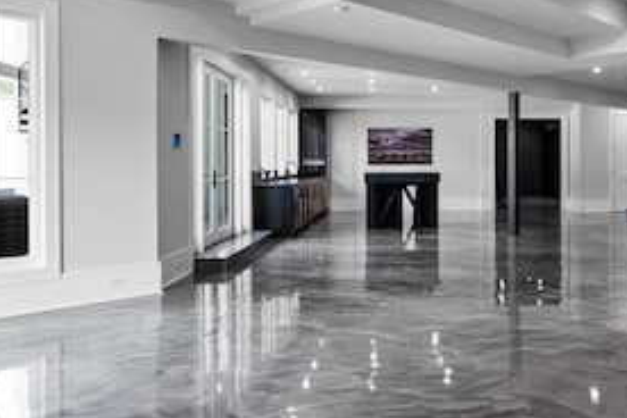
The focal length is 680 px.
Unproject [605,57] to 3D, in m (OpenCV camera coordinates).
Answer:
(3.67, -1.90, 8.04)

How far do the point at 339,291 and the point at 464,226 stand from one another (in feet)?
20.3

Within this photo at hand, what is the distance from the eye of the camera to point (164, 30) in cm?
638

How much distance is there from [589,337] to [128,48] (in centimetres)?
446

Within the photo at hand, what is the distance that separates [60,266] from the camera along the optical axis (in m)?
5.92

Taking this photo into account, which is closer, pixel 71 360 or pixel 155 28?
pixel 71 360

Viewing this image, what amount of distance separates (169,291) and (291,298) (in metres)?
1.22

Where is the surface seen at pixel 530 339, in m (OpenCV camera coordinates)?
(1.43, 0.86, 4.34)

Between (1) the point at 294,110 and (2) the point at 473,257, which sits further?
(1) the point at 294,110

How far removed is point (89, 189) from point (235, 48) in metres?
1.99

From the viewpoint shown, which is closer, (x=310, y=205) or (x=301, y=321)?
(x=301, y=321)

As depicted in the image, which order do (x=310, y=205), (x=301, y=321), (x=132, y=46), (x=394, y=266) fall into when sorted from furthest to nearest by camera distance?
(x=310, y=205)
(x=394, y=266)
(x=132, y=46)
(x=301, y=321)

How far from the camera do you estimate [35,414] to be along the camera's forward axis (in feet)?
11.4

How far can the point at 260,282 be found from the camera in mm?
6911

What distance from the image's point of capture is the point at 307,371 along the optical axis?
12.9ft

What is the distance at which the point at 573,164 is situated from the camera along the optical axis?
582 inches

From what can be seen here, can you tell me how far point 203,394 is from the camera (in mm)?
3630

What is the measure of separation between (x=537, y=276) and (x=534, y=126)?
12686mm

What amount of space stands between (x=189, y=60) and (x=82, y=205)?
1998 mm

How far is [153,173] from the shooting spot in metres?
6.40

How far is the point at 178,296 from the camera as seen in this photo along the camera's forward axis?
6.33 metres

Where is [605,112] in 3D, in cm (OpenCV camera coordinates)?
(667, -220, 1465)

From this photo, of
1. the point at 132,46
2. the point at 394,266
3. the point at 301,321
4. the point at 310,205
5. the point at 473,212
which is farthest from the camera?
the point at 473,212
